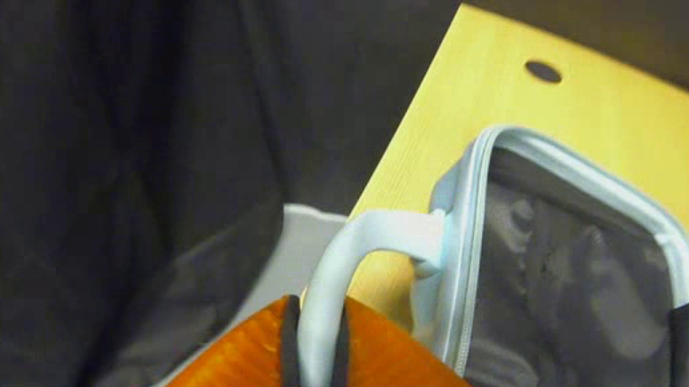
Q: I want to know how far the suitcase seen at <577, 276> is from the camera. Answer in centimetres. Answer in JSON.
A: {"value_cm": 27.5}
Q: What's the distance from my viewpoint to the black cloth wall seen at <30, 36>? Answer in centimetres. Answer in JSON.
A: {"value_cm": 31.5}
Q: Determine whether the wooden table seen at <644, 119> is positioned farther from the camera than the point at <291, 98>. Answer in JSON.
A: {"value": false}
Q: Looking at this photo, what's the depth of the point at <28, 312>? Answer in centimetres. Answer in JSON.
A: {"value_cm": 44.9}
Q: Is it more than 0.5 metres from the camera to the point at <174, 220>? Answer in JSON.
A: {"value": true}
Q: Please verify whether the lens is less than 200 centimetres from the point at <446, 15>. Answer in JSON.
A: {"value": true}
